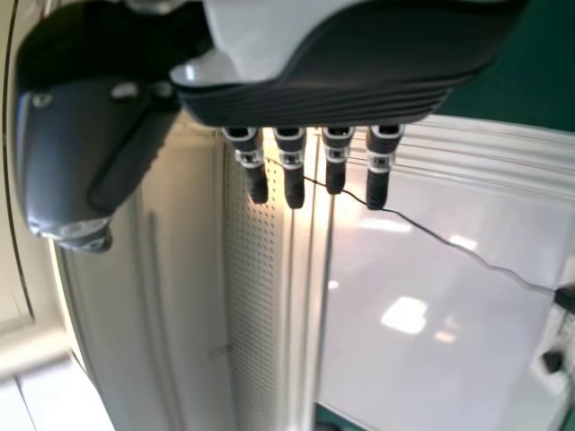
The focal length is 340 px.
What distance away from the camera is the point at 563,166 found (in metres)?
0.448

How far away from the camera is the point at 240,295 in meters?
1.000

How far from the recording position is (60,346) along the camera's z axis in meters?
0.755

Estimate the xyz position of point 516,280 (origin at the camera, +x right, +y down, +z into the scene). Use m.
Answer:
(0.370, 0.115, 0.526)

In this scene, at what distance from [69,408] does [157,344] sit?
369 millimetres

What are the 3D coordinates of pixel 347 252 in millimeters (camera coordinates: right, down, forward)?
(91, 83, 751)

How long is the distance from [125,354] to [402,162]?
32.62 inches

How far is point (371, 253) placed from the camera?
712mm

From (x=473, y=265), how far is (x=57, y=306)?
1012 millimetres

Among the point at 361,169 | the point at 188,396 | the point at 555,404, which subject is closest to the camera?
the point at 555,404

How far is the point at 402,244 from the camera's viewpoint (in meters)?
0.663

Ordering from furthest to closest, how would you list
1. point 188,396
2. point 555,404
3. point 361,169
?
point 188,396 > point 361,169 > point 555,404

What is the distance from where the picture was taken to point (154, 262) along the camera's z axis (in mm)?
818

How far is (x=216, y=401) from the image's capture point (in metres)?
1.075

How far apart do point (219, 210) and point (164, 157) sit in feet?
0.777

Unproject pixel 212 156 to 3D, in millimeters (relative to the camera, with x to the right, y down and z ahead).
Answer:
(-262, -165, 911)

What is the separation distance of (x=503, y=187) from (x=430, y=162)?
14.0 cm

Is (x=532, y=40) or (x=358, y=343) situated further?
(x=358, y=343)

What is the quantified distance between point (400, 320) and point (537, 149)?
436 millimetres

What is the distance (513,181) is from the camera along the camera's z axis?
0.508 meters

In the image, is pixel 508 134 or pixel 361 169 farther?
pixel 361 169

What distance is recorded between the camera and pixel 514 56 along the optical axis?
0.459m

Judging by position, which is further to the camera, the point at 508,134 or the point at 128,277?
the point at 128,277
